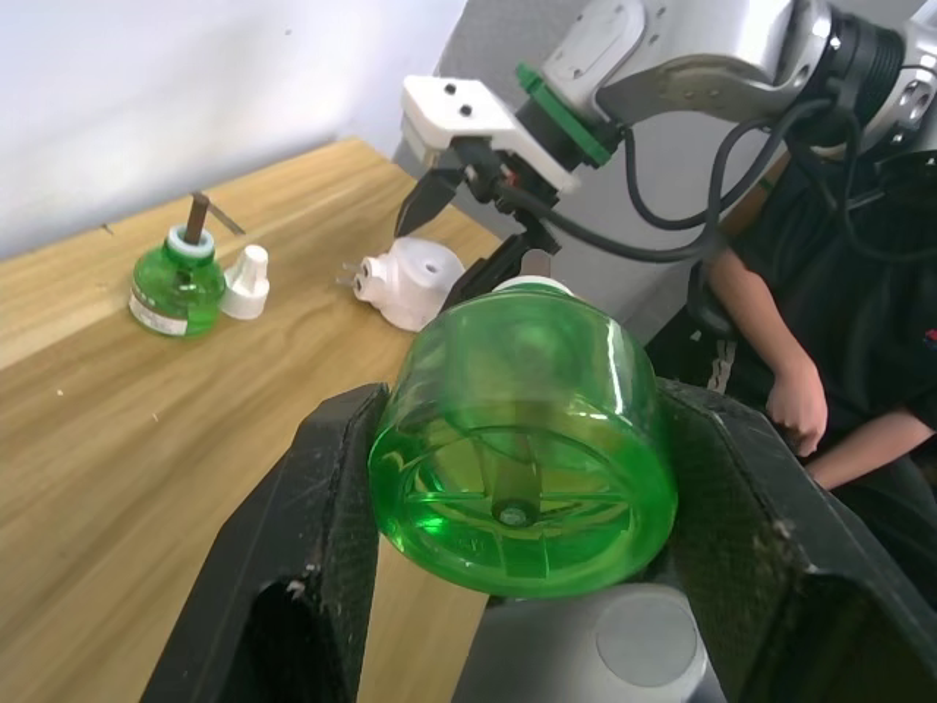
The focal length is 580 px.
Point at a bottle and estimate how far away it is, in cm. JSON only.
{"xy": [519, 440], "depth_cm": 7.6}
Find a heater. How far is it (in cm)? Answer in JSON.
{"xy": [412, 279], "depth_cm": 36.9}
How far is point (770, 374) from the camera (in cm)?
90.9
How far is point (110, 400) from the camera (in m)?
0.255
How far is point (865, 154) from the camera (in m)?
0.301
